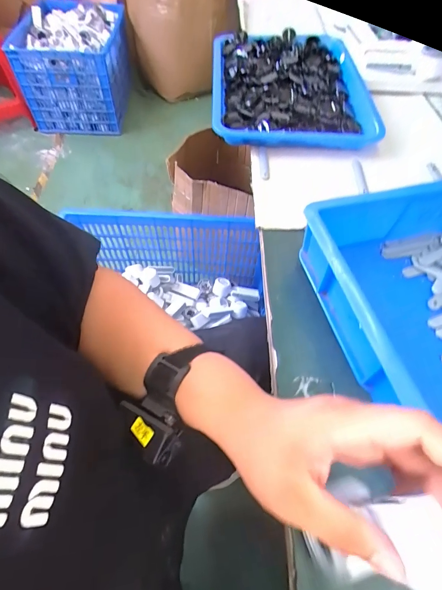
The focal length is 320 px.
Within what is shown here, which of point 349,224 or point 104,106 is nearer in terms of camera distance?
point 349,224

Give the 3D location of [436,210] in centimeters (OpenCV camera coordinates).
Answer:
(30.5, -11.9, 45.8)

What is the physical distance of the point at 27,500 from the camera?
0.584 feet

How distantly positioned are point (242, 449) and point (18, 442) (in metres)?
0.14

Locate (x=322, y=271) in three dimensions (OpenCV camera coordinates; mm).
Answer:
(125, -29, 398)

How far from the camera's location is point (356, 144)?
60.3cm

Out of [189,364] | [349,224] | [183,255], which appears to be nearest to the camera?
[189,364]

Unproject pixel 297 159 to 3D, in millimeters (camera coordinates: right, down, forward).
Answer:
(144, -256, 613)

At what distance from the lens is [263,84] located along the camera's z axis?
706mm

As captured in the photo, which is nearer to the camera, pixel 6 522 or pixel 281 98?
pixel 6 522

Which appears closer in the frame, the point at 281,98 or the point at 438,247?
the point at 438,247

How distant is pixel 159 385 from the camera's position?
0.902 feet

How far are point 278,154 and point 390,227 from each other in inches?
10.07

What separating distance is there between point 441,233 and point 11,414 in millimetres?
558

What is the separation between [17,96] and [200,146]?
1.29 m

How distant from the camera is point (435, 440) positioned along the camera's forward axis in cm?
17.1

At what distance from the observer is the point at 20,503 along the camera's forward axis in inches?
6.90

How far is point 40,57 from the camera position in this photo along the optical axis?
151.1cm

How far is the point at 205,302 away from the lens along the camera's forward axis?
1176 millimetres

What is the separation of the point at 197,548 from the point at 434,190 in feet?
3.08

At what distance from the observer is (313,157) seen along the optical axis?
2.005 ft

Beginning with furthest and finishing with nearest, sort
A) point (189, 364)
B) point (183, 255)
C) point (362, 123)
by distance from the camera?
point (183, 255), point (362, 123), point (189, 364)

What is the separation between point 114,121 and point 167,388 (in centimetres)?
191.1
